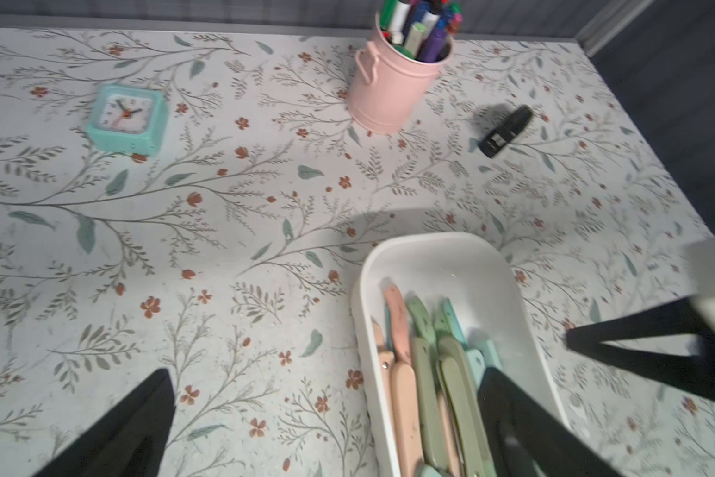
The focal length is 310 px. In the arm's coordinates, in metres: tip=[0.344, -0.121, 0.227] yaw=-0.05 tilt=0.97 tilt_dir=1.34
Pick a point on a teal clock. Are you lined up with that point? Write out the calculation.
Teal clock: pixel (127, 119)
Going straight down, the gripper lands at: (267, 381)
Offset right in the image ~ -0.162 m
Offset up in the image ~ 0.224 m
Image right, in the arm's axes = (cos(yaw), sin(yaw)) = (cos(-0.05), sin(-0.05)) = (0.999, -0.050)
Image up, in the arm's axes = (-sin(yaw), cos(yaw)) = (0.050, 0.999)
Move = offset right * image right + offset up * image up = -0.162 * (0.999, -0.050) + 0.224 * (0.050, 0.999) = (-0.151, 0.232) m
Goal = tip + move = (0.344, -0.121) + (-0.151, 0.232) = (0.193, 0.111) m
Length of the move = sqrt((-0.151)**2 + 0.232**2) = 0.277 m
Lined up (within 0.02 m)? 0.277 >= 0.02, so no
